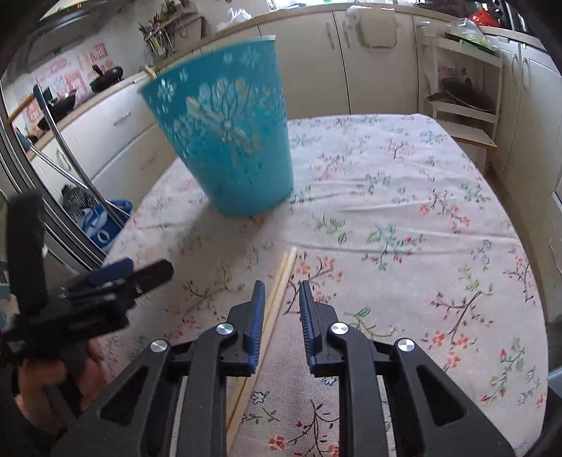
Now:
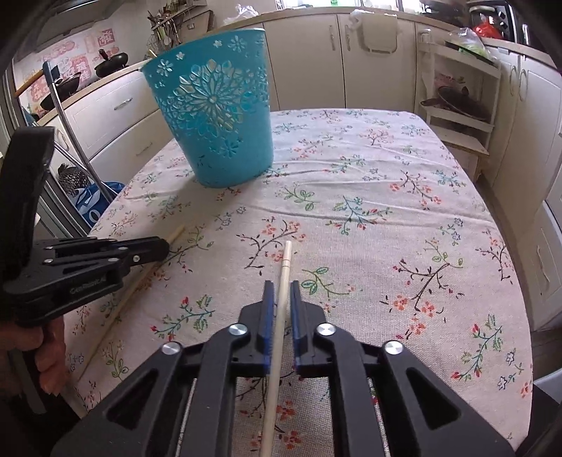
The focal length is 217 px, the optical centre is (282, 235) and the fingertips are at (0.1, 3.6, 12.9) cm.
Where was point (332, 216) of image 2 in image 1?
[367, 249]
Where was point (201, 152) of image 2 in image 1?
[217, 181]
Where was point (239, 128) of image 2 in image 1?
[258, 154]
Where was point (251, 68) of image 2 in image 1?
[267, 84]
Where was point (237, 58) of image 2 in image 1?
[252, 75]
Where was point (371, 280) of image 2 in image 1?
[411, 318]
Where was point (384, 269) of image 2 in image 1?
[423, 305]
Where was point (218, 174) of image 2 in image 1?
[237, 201]
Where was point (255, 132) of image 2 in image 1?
[276, 157]
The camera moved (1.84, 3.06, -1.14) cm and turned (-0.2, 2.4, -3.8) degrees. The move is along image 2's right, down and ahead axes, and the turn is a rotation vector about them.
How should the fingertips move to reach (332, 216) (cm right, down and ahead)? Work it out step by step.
Same point in image 1: (367, 249)
Lens distortion: small
Without the rotation = (367, 249) rotated by (0.2, -2.4, 3.8) degrees = (356, 253)
Disparity in y = 253 - 216 = 37 px
Pixels from centre = 253 - 235 = 18 px
Depth = (focal length · move down - pixels from centre · move ahead) / disparity = (217 · 3.06 - 18 · (-1.14)) / 37 = (664.02 - (-20.52)) / 37 = 684.54 / 37 = 18.5 cm
Right of the camera = (x - centre x) · depth / focal length = (332 - 282) · 18.5 / 217 = 4.3 cm
Down from the camera = (y - centre y) · depth / focal length = (216 - 235) · 18.5 / 217 = -1.6 cm
From the fingertips = (right, down, depth) - fingertips = (4.3, -1.6, 18.5) - (0.1, 3.6, 12.9) = (4.2, -5.2, 5.6) cm
If I closed now, would that point be between the fingertips? no
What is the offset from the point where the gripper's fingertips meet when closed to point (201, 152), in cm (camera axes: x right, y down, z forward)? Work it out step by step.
Same point in image 1: (217, 181)
Lens distortion: too large to triangulate
Estimated depth ≈ 19.6 cm
Right of the camera ≈ -8.1 cm
Down from the camera ≈ -8.3 cm
From the fingertips = (right, down, depth) - fingertips = (-8.1, -8.3, 19.6) - (0.1, 3.6, 12.9) = (-8.2, -11.9, 6.7) cm
If I closed now, would that point be between the fingertips? no
